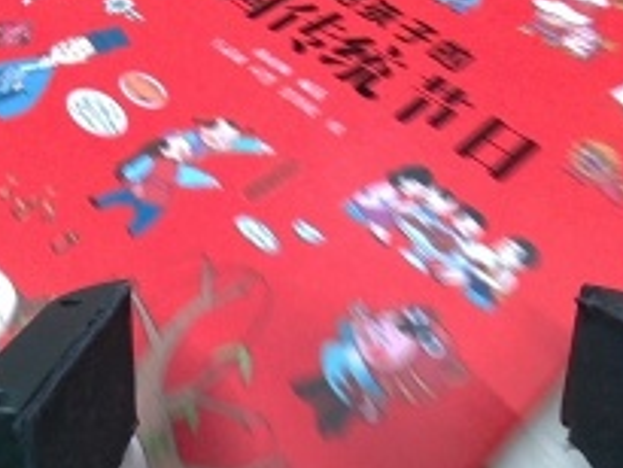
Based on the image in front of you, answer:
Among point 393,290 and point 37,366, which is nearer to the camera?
point 37,366

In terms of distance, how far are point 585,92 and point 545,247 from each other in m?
0.047

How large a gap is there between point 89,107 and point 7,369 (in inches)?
3.72

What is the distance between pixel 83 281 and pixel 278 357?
0.130 ft

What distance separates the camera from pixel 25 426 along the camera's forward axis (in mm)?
58

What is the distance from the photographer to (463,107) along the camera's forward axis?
0.152m

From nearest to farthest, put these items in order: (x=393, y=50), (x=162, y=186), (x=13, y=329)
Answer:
(x=13, y=329) → (x=162, y=186) → (x=393, y=50)

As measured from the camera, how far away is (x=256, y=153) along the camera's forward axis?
0.142 m

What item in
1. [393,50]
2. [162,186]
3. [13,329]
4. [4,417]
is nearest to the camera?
[4,417]

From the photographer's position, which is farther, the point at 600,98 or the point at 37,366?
the point at 600,98

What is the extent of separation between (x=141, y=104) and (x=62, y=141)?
0.063 ft

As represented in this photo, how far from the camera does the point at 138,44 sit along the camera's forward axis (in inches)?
6.36

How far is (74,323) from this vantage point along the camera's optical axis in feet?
0.252

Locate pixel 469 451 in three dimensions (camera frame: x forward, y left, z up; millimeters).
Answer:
(107, -26, -35)

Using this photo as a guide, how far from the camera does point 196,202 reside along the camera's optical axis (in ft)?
0.438

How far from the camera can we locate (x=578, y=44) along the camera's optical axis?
0.166m

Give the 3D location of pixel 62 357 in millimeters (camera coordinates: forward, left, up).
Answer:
(69, 27, -13)

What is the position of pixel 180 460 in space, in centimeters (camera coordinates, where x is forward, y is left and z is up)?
(10.3, 2.1, -3.6)

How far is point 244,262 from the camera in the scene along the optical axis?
126 millimetres

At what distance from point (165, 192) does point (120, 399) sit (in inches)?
2.37

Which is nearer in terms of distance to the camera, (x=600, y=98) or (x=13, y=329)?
(x=13, y=329)

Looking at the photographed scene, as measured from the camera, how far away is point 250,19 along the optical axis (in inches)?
6.61

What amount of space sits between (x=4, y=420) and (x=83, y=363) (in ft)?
0.044
